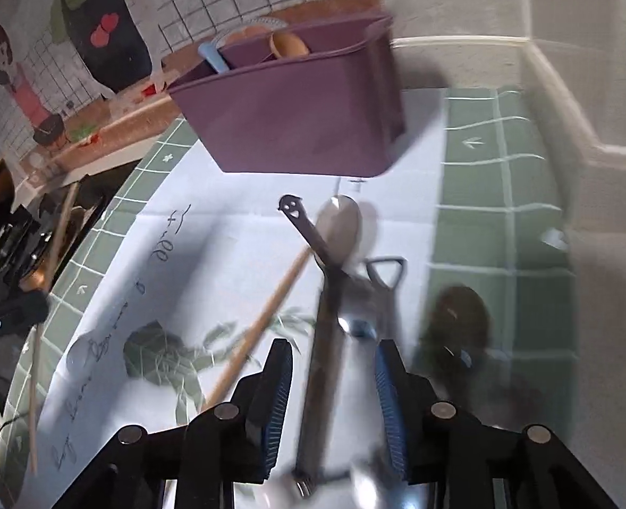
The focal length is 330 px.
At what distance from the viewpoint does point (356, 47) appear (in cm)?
15.8

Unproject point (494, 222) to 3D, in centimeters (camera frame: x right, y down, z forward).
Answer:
(11.0, -2.0, 17.7)

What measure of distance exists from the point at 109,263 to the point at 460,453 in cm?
34.4

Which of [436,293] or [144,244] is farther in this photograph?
[144,244]

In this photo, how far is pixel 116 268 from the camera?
285mm

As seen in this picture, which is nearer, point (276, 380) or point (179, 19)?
point (276, 380)

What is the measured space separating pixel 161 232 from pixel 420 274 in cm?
23.9

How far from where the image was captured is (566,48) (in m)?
0.16

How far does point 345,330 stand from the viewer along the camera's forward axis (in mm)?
172

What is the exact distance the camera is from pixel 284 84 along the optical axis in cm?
19.5

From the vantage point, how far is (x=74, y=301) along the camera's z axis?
0.902 ft

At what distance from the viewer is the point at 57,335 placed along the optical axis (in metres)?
0.25

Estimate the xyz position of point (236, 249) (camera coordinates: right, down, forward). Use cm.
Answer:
(-5.8, -0.4, 24.0)

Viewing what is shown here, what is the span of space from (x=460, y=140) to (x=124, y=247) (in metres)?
0.33

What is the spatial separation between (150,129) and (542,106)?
0.54 meters

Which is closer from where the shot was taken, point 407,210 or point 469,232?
point 469,232

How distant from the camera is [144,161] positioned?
380 millimetres
